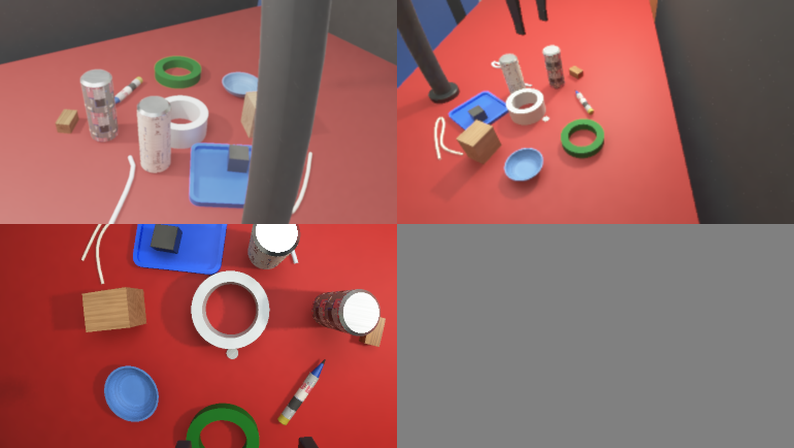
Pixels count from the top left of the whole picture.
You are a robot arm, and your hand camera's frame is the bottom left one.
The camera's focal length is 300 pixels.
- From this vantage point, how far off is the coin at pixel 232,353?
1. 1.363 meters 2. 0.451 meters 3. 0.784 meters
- 2
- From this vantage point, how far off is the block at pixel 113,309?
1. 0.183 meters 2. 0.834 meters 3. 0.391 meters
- 3
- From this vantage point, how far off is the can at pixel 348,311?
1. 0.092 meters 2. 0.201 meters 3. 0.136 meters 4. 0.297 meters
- 4
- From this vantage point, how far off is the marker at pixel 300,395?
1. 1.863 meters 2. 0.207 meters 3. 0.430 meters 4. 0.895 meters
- 3
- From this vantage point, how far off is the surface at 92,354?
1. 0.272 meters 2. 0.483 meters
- 2
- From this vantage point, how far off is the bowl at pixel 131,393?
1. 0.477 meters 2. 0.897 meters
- 1
